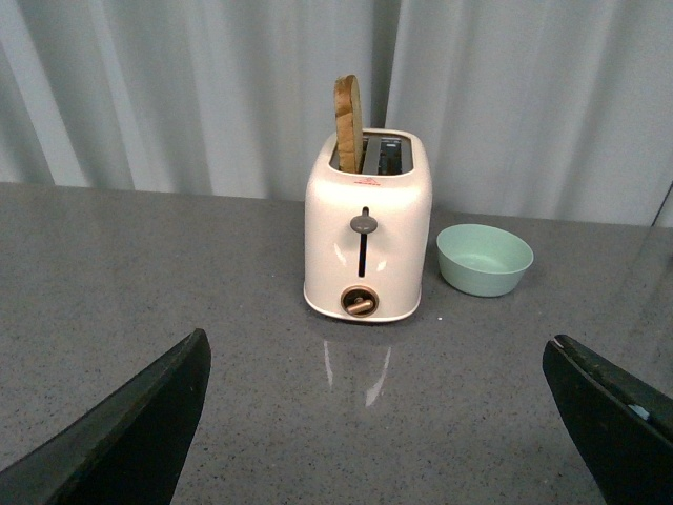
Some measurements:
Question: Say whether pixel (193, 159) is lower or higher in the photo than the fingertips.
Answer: Higher.

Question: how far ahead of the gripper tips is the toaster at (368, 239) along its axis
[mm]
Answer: 272 mm.

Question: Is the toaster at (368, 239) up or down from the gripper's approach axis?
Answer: Down.

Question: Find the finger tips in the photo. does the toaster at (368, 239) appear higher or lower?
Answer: Higher.

